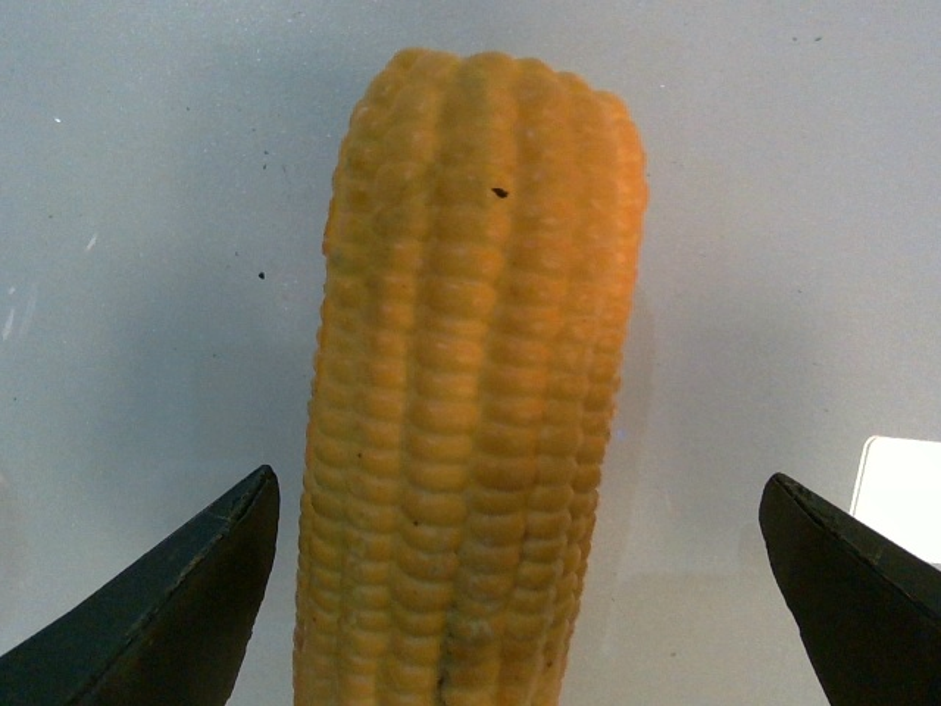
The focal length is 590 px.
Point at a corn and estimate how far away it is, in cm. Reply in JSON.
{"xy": [481, 239], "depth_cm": 7.5}
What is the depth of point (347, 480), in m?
0.082
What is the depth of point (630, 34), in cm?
12.2
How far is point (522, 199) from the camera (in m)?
0.076
